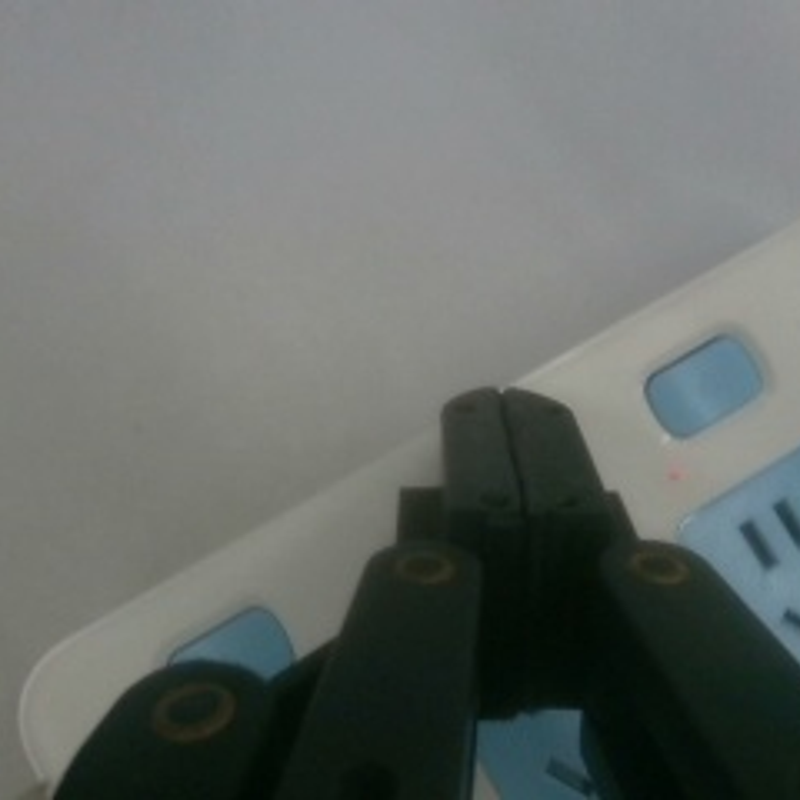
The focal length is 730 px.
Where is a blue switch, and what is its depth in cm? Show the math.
Position in the image: (701, 385)
Edges: (654, 414), (755, 355)
Size in pixels = √((755 - 654)² + (414 - 355)²) = 117 px
Physical size ≈ 1.9 cm
Distance = focal length · physical size / size in pixels = 730 · 1.9 / 117 = 11.9 cm
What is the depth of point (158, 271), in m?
0.14
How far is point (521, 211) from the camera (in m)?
0.15
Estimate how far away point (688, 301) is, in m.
0.12
